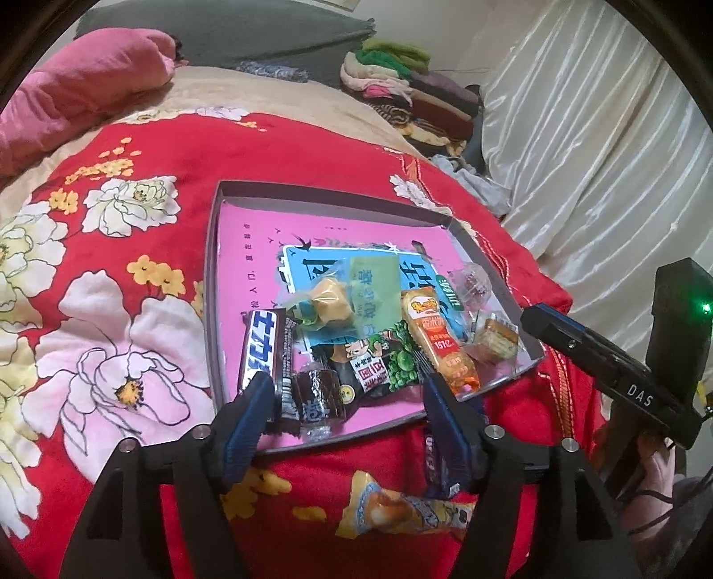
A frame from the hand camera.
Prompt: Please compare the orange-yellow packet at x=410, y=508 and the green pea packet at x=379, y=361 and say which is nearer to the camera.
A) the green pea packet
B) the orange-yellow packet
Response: B) the orange-yellow packet

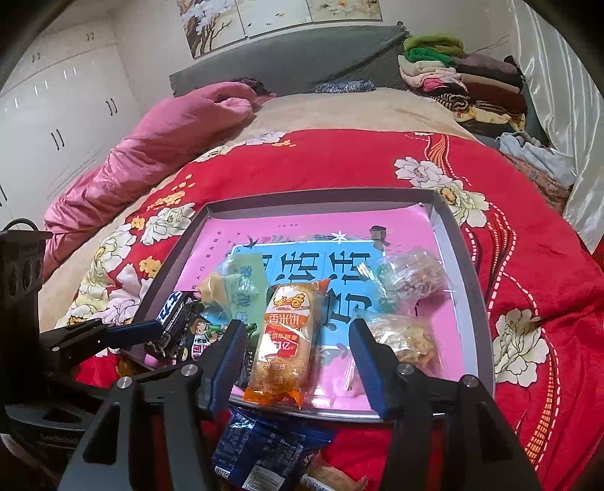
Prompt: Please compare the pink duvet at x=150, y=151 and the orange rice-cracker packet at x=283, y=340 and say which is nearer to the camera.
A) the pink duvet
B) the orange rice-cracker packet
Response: B) the orange rice-cracker packet

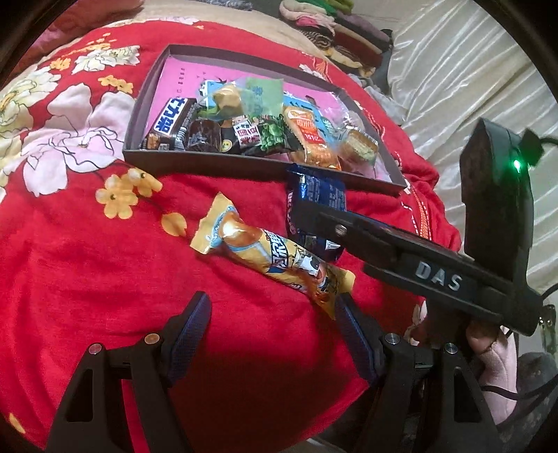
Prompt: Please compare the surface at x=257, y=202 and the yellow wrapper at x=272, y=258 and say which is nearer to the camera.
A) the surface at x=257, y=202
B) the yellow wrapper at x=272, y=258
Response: B) the yellow wrapper at x=272, y=258

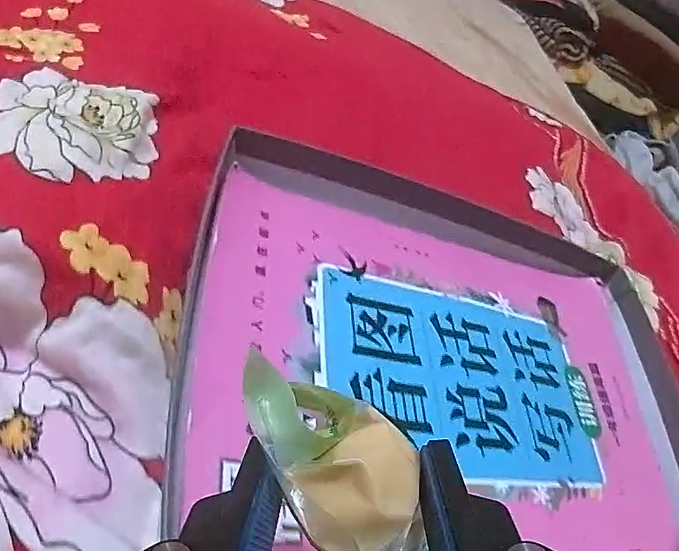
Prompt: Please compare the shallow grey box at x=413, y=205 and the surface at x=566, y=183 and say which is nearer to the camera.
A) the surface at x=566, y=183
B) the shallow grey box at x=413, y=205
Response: B) the shallow grey box at x=413, y=205

